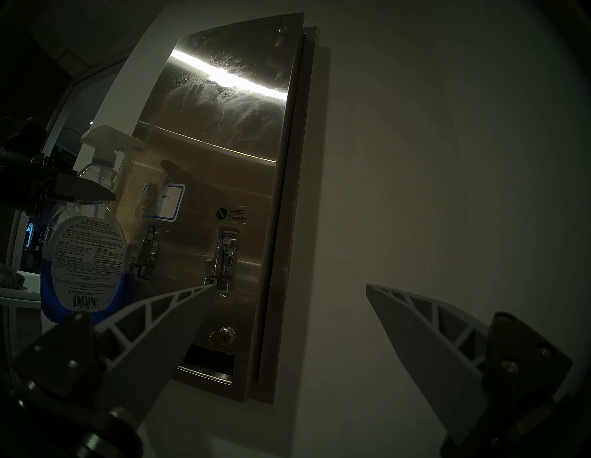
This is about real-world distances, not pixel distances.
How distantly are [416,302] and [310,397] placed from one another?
25.5 cm

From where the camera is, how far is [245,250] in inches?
11.08

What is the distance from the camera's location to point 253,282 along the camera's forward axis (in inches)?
10.59

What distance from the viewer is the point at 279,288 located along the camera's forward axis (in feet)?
0.97

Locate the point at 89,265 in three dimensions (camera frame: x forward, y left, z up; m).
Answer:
(0.244, 0.253, -0.048)

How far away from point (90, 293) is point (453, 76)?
684 mm

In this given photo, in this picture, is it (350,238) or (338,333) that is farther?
(350,238)

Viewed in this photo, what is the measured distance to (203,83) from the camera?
382 mm

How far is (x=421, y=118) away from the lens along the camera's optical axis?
0.34 metres

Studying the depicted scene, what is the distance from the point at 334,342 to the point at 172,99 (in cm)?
48.9

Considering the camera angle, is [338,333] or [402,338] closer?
[402,338]

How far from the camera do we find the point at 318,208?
1.088 ft

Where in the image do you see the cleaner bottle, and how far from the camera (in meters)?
[84,252], 0.239 meters

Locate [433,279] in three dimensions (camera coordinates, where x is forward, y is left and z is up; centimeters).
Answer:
(27.4, -18.4, -6.8)

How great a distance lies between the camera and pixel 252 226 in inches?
11.33

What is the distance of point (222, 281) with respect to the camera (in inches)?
10.87

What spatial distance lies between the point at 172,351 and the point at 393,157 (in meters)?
0.36

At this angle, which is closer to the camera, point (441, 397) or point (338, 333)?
point (441, 397)
